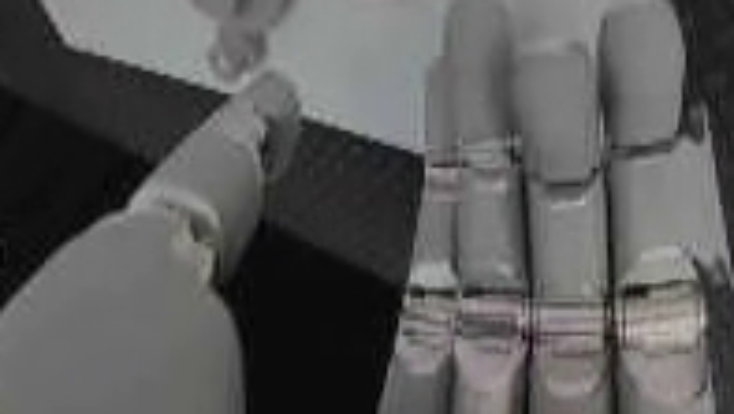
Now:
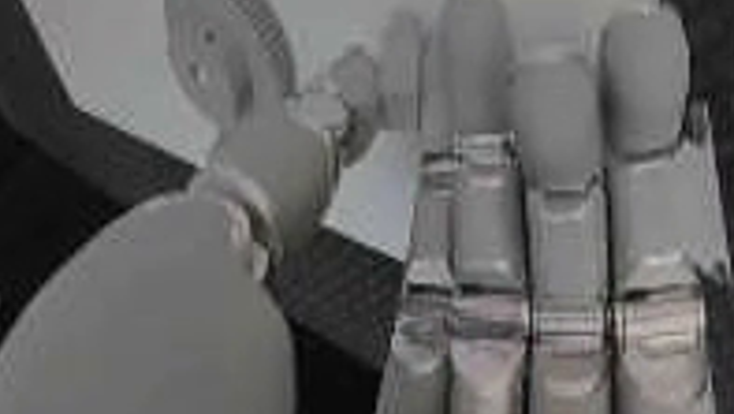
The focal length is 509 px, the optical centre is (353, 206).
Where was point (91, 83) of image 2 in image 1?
[80, 15]
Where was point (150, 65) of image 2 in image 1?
out of view
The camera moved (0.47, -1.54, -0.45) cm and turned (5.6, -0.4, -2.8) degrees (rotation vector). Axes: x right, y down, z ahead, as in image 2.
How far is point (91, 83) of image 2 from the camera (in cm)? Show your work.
Same point in image 1: (80, 15)
Lens distortion: too large to triangulate
Depth ≈ 31.6 cm
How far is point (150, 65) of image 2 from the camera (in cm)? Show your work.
Same point in image 1: out of view, so can't triangulate
Depth ≈ 24.5 cm
